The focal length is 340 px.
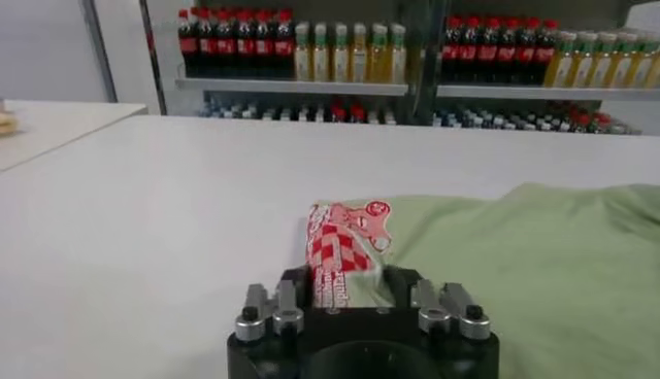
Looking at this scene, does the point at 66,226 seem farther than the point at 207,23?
No

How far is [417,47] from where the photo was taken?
3.975 feet

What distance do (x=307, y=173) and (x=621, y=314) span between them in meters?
0.288

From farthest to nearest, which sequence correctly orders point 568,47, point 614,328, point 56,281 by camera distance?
point 568,47 > point 56,281 > point 614,328

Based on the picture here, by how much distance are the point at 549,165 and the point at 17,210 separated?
22.47 inches

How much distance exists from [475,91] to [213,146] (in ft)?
3.745

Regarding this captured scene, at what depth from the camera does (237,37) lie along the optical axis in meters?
1.260

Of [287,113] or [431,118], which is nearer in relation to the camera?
[431,118]

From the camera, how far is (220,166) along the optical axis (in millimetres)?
395

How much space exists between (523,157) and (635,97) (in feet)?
4.181

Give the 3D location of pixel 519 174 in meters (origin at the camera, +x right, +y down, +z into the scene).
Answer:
(0.223, -0.024, 0.399)

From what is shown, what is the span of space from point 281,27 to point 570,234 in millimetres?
1233

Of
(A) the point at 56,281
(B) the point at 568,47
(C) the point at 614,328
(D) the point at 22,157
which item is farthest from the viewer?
(B) the point at 568,47

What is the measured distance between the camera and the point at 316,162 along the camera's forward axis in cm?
41.4

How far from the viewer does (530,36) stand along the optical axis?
4.074ft

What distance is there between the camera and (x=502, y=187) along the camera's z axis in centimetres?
36.5

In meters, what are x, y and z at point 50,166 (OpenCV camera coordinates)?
(-0.316, -0.032, 0.380)

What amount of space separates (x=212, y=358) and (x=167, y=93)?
1.341 m

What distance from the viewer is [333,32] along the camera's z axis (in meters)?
1.287

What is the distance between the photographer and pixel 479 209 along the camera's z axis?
0.983 ft

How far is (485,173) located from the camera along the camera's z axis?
0.401 metres

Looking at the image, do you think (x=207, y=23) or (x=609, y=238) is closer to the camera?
(x=609, y=238)

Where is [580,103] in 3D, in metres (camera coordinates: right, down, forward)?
(1.137, -0.416, 1.532)
